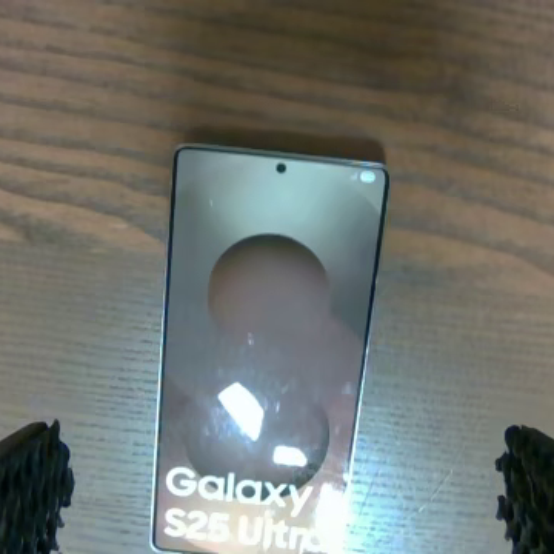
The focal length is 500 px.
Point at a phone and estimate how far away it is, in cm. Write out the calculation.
Position in the image: (277, 220)
Edge pixels: (163, 346), (363, 361)
Size in pixels = sqrt((363 - 163)^2 + (361 - 346)^2) = 201 px
Real size: about 7.5 cm
Distance from the camera = focal length * real size / size in pixels = 500 * 7.5 / 201 = 18.7 cm
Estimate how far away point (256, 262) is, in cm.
18.4
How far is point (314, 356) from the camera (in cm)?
18.8
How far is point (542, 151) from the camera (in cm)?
18.5
